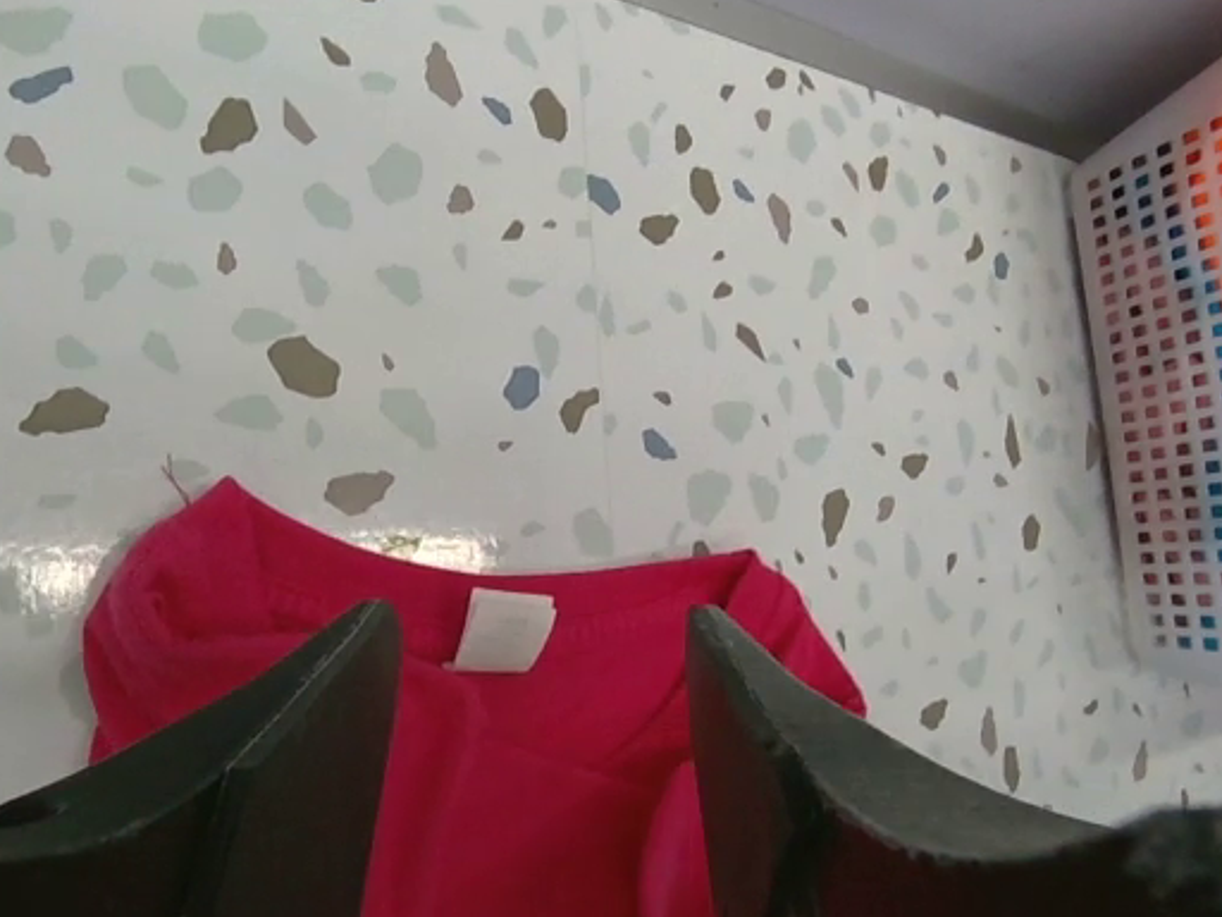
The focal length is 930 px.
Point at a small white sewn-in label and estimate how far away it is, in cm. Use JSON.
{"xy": [509, 626], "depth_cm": 26.7}
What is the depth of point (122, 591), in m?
0.20
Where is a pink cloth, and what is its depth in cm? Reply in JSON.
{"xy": [535, 901], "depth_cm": 27.4}
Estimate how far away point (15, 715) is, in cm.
21.4
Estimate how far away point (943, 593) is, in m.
0.41
